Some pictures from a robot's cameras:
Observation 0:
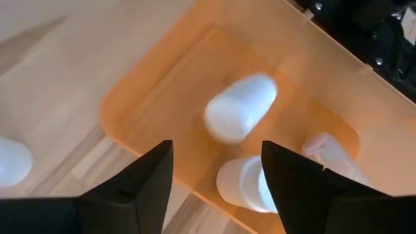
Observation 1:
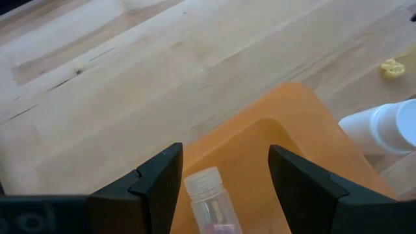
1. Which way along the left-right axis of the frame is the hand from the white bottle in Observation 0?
right
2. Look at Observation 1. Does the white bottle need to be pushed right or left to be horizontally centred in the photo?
left
